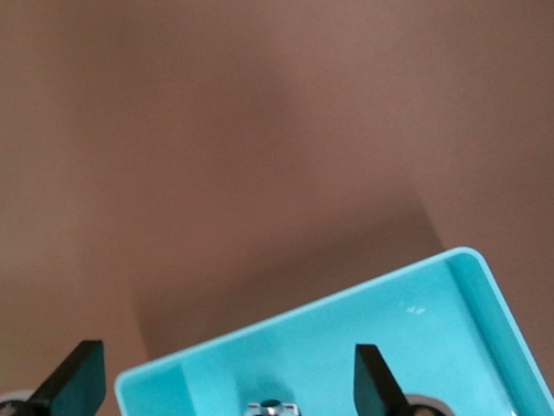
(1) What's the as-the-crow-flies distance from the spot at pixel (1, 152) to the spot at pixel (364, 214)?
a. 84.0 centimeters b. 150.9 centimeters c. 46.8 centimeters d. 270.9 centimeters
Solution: c
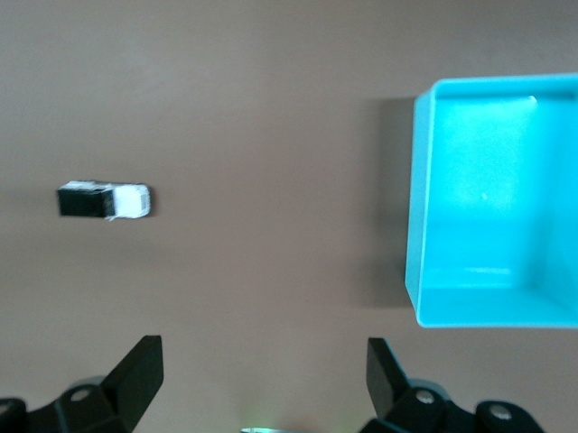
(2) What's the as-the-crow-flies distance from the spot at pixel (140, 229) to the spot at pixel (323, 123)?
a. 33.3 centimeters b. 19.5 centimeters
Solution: a
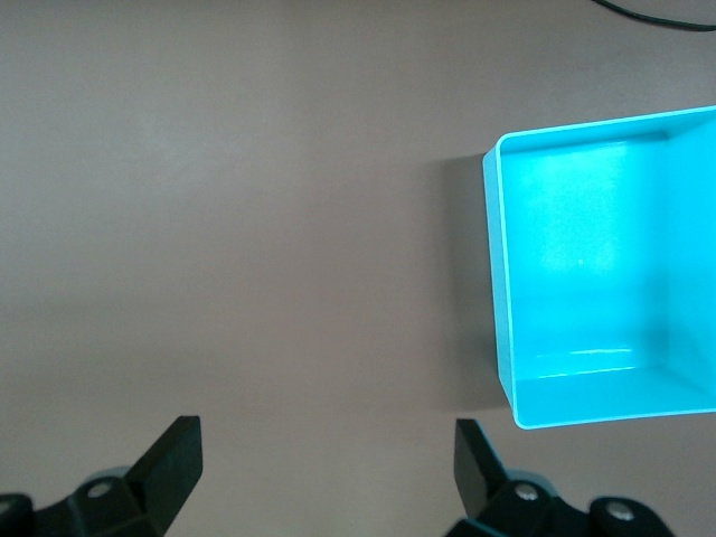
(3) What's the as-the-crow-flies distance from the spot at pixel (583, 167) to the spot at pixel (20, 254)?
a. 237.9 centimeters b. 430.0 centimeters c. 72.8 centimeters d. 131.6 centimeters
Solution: c
